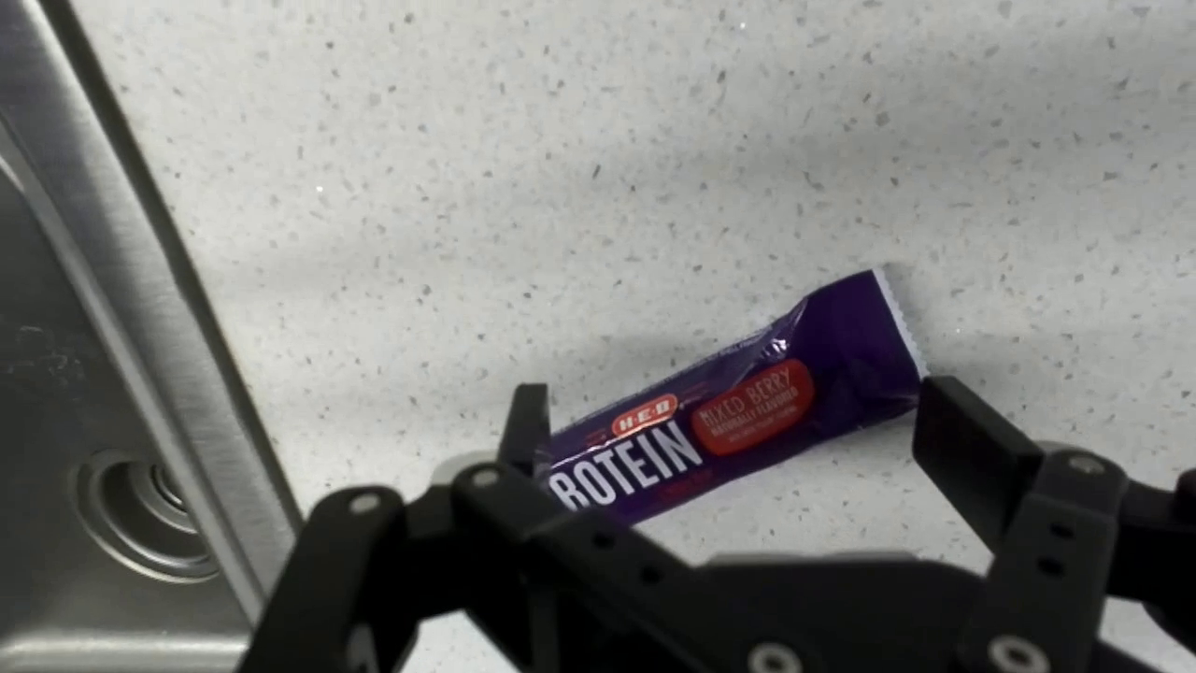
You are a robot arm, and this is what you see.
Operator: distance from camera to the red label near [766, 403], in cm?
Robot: 19.0
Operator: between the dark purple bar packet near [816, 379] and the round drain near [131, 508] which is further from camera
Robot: round drain
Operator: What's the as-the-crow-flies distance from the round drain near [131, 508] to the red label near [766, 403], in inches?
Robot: 19.7
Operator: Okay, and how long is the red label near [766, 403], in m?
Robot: 0.035
